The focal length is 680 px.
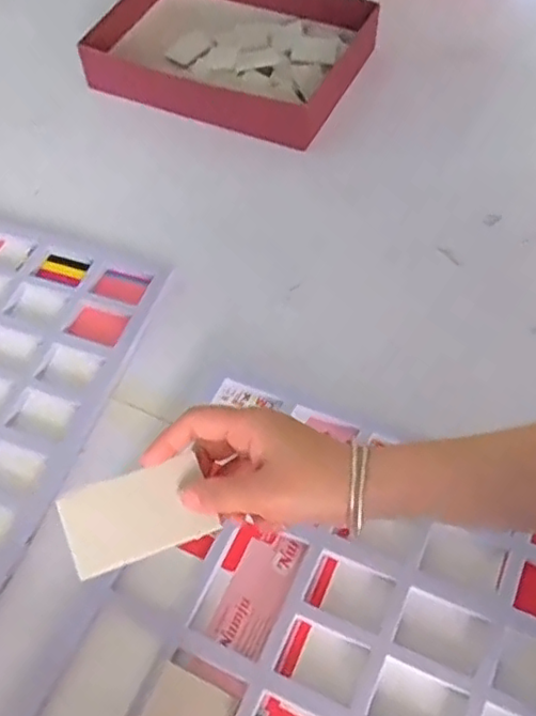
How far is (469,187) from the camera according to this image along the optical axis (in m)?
0.71

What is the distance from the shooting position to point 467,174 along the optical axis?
721 mm

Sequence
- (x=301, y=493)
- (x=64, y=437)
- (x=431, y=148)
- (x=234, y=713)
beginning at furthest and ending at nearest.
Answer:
(x=431, y=148) → (x=64, y=437) → (x=234, y=713) → (x=301, y=493)

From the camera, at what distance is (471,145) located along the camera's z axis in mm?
755

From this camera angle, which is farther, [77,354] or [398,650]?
[77,354]

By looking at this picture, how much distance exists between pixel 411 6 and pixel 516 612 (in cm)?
82.7

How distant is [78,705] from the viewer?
43.7 centimetres

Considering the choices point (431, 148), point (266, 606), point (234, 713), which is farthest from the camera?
point (431, 148)

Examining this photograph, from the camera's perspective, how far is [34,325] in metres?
0.63

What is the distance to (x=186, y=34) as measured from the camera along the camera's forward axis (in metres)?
0.86

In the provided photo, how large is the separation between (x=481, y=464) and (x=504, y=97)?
0.58 meters

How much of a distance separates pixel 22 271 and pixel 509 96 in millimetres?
584

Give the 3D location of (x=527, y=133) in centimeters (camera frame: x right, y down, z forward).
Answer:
(28.5, -24.6, 76.8)

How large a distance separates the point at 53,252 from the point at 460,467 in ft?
1.55

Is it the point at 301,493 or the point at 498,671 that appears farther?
the point at 498,671

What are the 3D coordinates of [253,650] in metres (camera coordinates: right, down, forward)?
(-0.010, 0.202, 0.460)

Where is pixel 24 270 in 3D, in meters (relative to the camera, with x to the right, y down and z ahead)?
(-0.242, -0.086, 0.665)

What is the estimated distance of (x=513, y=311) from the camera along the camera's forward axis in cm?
62.7

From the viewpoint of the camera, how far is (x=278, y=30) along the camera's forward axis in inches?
33.20

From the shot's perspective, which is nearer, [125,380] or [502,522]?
[502,522]

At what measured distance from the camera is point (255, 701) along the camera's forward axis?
0.44 m

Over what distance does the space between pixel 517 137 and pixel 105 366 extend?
0.51 m

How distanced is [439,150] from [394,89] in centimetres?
12.3
